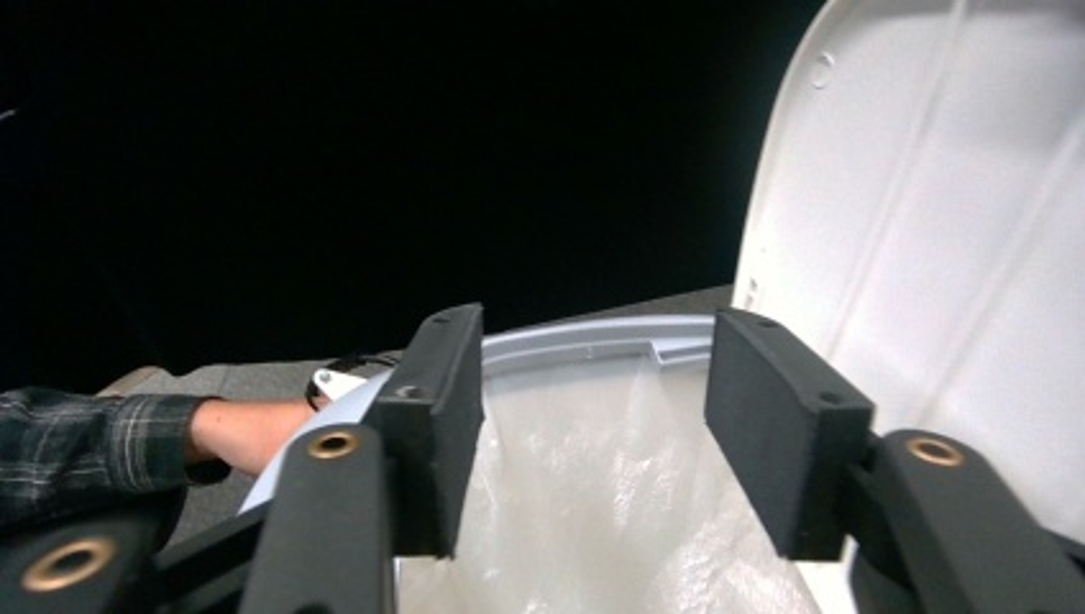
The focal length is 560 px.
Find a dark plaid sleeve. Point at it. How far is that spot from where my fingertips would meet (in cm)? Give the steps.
Where the fingertips would meet: at (585, 339), depth ~ 11.2 cm
Dark plaid sleeve: at (93, 448), depth ~ 37.8 cm
Forward = object depth - fingertip depth = 37.8 - 11.2 = 26.6 cm
Right of the fingertips ~ -31.6 cm
Down from the fingertips ~ 9.1 cm
Distance = sqrt(forward**2 + right**2 + down**2) = sqrt(26.6**2 + (-31.6)**2 + 9.1**2) = 42.3 cm
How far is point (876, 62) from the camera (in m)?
0.132
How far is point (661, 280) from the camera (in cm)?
132.8
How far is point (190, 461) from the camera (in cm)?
38.4
